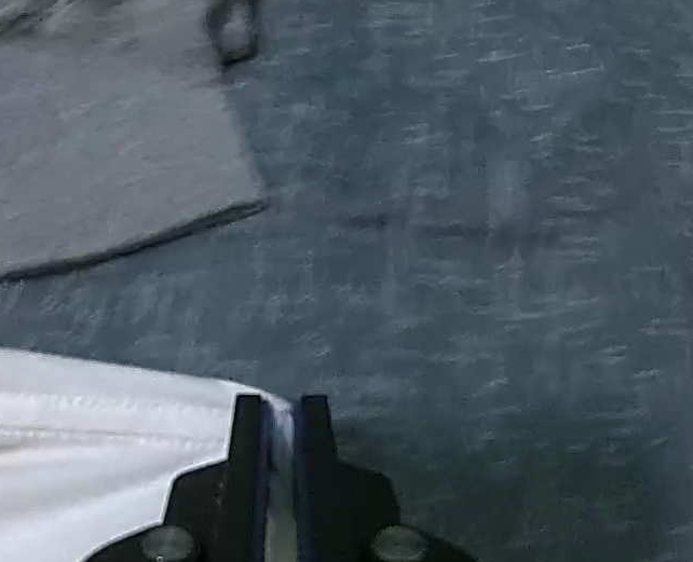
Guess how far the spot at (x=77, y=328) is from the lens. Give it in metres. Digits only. 0.157
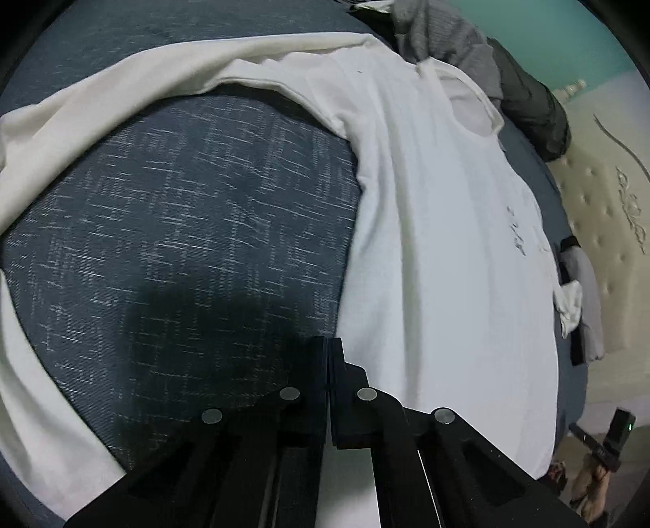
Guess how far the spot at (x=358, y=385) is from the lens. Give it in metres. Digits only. 0.082
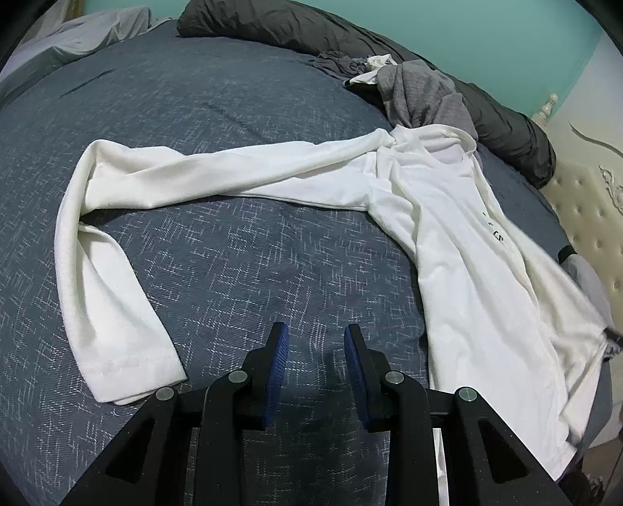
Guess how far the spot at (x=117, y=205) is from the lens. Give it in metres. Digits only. 0.137
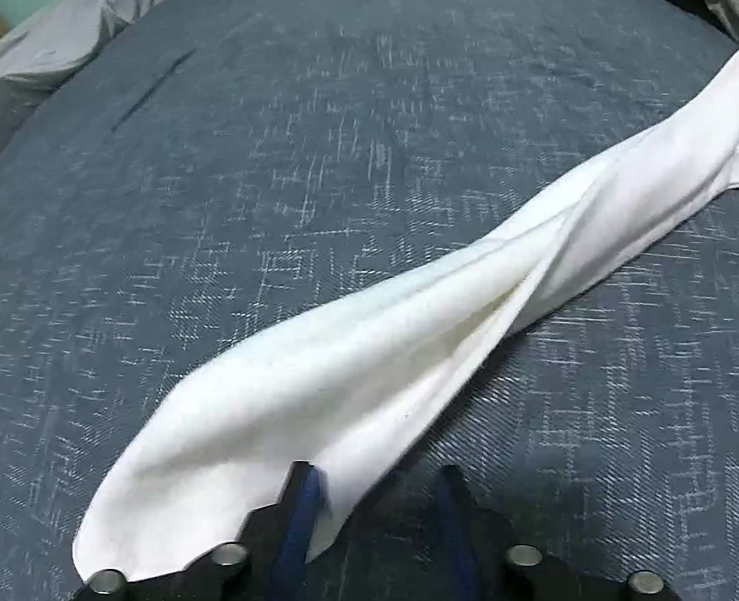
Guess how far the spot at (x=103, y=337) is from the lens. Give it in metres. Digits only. 0.161
